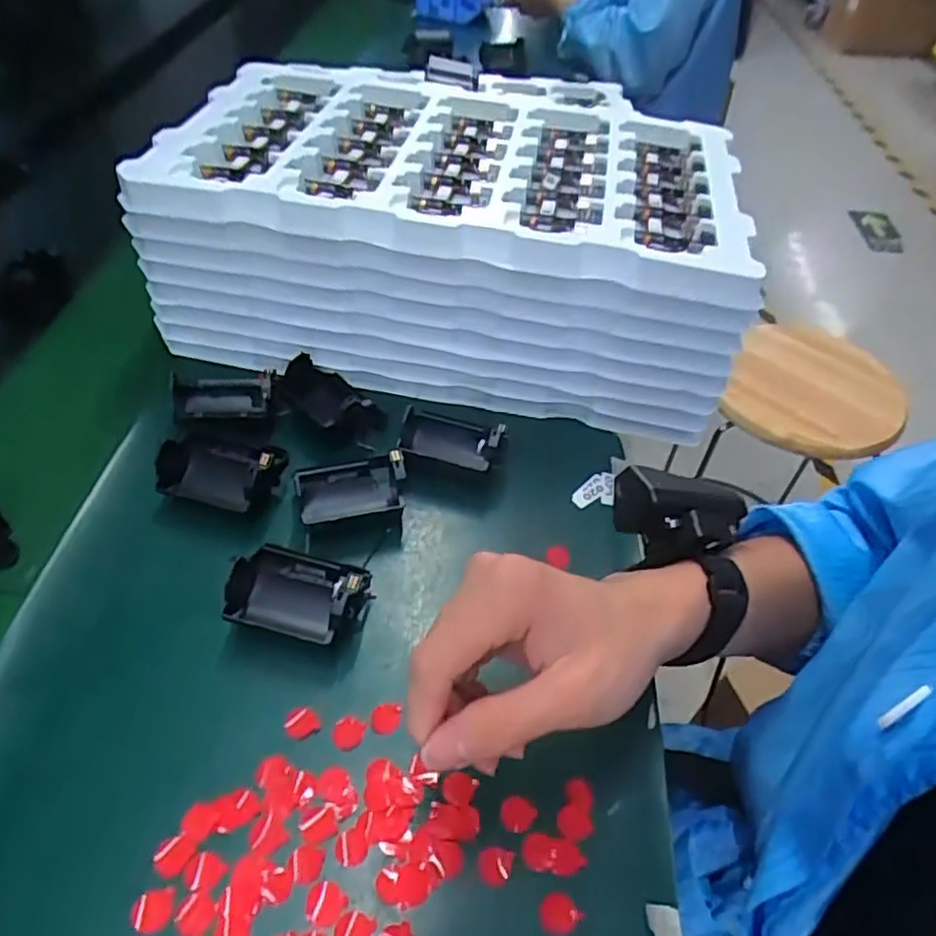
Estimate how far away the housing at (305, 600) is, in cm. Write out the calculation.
Edges: (228, 575), (365, 610)
True size ≈ 8.1 cm
Size in the image = √((365 - 228)² + (610 - 575)²) = 141 px
Focal length ≈ 670 px
Depth = focal length × true size / size in the image = 670 × 8.1 / 141 = 38.5 cm
